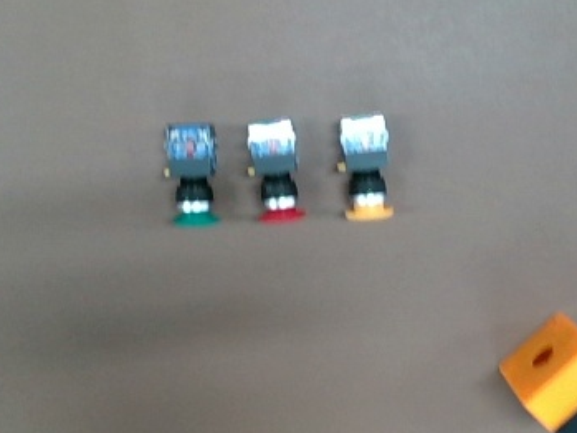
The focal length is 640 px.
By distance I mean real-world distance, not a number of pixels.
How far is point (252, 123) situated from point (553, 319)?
0.300 meters

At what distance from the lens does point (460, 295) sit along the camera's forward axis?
20.98 inches

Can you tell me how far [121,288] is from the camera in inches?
21.44

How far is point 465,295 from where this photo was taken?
1.747ft

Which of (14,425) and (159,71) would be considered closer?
(159,71)

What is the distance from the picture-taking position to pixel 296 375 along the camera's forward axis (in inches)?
21.76

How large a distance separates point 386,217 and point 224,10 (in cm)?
19.9

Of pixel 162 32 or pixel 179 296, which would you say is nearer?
pixel 162 32

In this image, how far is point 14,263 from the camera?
0.545m

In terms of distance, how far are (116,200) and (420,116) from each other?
25.4 centimetres

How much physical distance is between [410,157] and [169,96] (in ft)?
0.642

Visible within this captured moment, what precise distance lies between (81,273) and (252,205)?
6.12 inches

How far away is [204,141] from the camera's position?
19.43 inches

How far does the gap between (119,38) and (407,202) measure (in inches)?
10.12

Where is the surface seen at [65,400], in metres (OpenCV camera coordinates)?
(-0.198, 0.164, 0.565)

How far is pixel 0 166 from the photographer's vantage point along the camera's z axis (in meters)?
0.531

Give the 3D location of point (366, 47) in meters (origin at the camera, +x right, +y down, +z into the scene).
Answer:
(0.060, -0.129, 0.501)

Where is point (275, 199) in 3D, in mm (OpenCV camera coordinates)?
(-10, -12, 498)

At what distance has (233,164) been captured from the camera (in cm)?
52.2

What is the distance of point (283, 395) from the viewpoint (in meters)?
0.556

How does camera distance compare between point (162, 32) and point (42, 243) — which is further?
point (42, 243)
